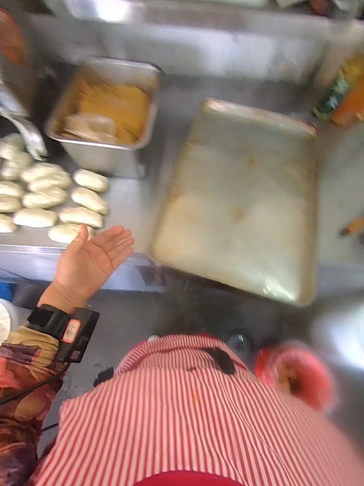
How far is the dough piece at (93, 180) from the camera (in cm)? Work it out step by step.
Edge pixels: (73, 173), (108, 187)
Real span ≈ 11.3 cm
Span in the image = √((108 − 73)² + (187 − 173)²) = 38 px
Focal length ≈ 220 px
Depth = focal length × real span / span in the image = 220 × 11.3 / 38 = 65.4 cm
